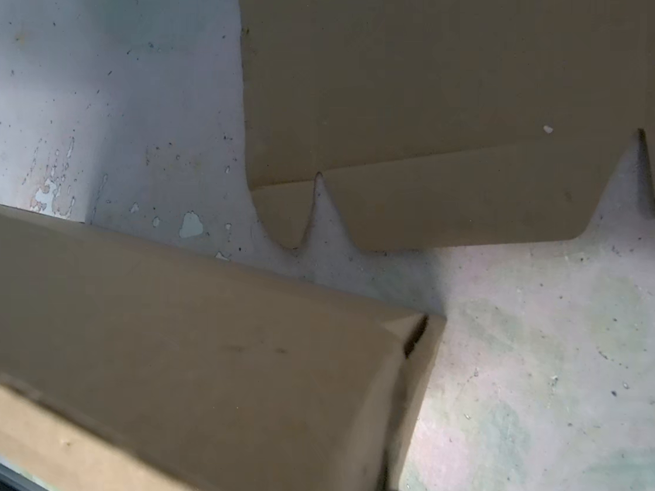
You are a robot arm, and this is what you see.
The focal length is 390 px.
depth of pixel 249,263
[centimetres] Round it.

Estimated at 27 cm.

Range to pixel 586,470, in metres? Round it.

Estimated at 0.21 m.

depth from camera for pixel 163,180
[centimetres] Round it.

Pixel 163,180 sits about 29 cm away.

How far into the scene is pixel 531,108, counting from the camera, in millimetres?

Pixel 531,108 sits about 216 mm away.

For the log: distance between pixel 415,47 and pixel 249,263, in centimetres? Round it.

My estimate is 16 cm.

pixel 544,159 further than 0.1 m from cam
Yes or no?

yes

